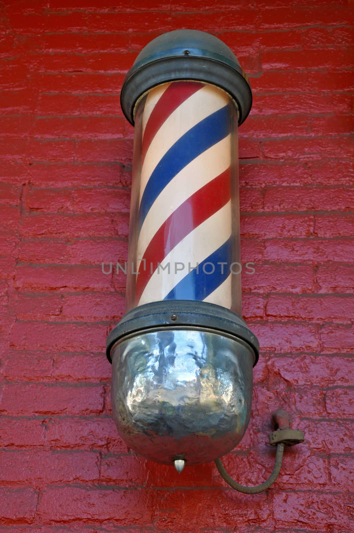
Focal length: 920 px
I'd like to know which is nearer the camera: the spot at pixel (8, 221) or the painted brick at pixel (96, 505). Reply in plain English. The painted brick at pixel (96, 505) is closest.
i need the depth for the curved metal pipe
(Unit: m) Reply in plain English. I'd say 1.6 m.
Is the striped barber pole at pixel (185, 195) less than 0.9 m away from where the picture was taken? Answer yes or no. no
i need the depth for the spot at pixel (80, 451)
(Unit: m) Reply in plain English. It's 1.7 m away.
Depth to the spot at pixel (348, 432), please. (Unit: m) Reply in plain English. That's 1.7 m.
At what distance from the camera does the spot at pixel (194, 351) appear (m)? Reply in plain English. Roughly 1.4 m.
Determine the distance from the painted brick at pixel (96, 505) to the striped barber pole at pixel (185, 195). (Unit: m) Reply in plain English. Somewhere around 0.6 m.
